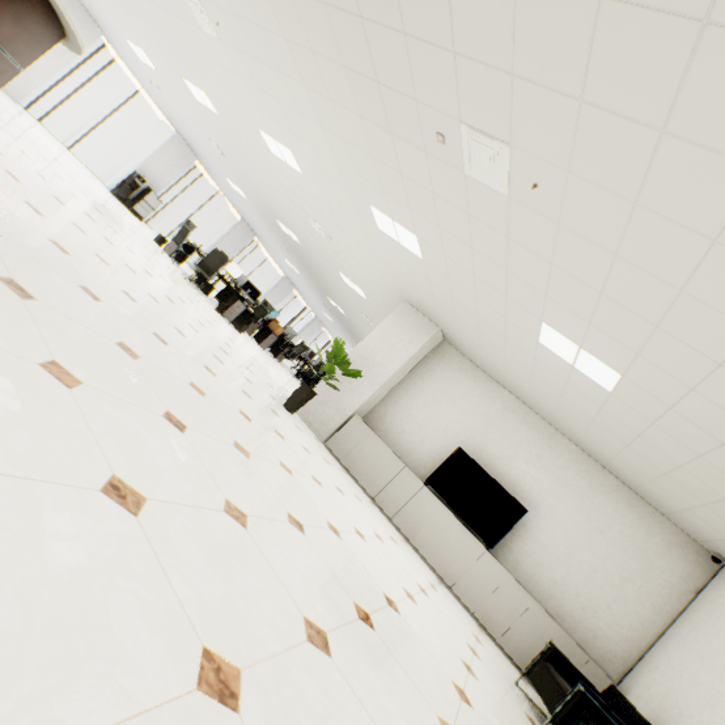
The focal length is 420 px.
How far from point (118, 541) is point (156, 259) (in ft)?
30.1

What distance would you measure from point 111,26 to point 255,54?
826cm

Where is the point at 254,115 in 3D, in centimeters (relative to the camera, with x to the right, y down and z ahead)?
(-176, -404, 725)

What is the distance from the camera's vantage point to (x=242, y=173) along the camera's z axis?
37.6ft

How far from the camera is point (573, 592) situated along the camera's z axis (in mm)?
5747

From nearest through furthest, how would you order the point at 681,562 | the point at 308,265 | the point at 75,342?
the point at 75,342, the point at 681,562, the point at 308,265

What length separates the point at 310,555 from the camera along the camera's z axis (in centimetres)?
263

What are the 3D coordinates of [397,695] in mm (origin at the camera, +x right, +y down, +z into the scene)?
(179, 1689, 2021)

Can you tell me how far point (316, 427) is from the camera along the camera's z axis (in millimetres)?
7643

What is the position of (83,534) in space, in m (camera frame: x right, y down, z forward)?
(-0.84, 0.52, 1.28)

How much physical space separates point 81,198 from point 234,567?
790 cm

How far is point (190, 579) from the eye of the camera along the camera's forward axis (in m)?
1.50

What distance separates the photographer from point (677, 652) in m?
4.61

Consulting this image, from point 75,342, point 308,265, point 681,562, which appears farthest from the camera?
point 308,265

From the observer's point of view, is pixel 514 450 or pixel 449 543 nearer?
pixel 449 543

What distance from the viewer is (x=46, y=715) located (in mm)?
818

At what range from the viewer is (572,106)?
8.20 ft

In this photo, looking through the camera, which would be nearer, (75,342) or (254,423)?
(75,342)

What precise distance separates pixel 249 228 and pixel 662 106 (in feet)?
60.1

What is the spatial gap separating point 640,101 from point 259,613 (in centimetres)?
304

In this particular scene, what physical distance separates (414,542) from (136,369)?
4.88 meters

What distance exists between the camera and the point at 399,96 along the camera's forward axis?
3.76 m
